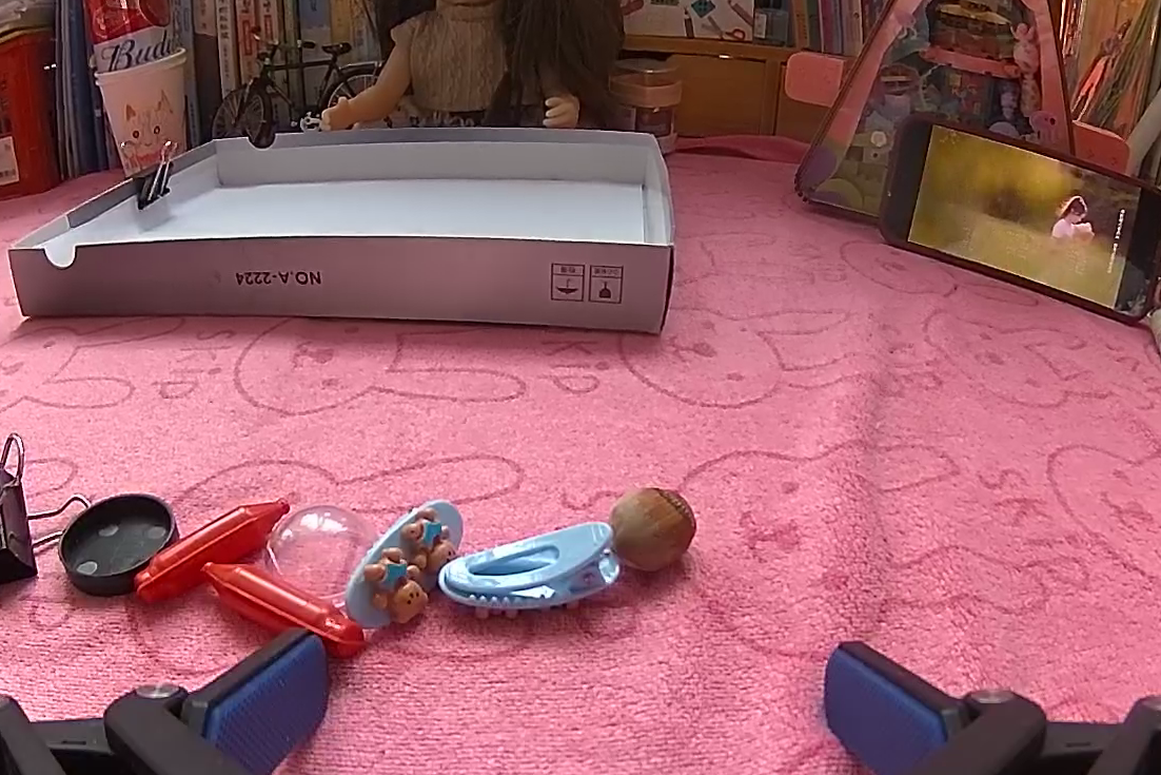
(1) Which has the narrower real-world width, the wooden bead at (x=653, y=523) or the phone?
Solution: The wooden bead
(2) If the phone were pushed to the red crayon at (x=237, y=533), would it move closer to the viewer or farther from the viewer?
Solution: Closer
(3) quick one: does the red crayon move right or left to get to the blue hair clip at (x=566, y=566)?
Solution: Right
(4) With the wooden bead as the destination, does the shallow grey box at (x=284, y=243) travel closer to the camera or farther from the camera?
Solution: Closer
(5) Camera stays still; the phone moves. Right or left to be horizontally centred?
Solution: Left
(6) In the photo, does the wooden bead lie right or left of the phone?
Solution: Left
(7) Against the shallow grey box at (x=284, y=243), is the wooden bead positioned right or left in this shot?
Solution: Right
